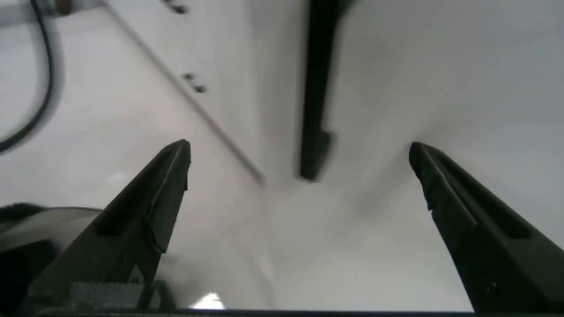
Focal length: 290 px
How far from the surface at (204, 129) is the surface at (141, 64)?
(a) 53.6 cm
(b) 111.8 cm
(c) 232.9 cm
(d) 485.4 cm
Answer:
a
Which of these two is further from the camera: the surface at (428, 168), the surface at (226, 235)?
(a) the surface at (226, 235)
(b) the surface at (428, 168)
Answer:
a
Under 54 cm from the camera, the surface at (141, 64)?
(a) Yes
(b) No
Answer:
b
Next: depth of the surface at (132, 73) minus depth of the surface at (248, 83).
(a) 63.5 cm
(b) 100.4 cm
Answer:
a
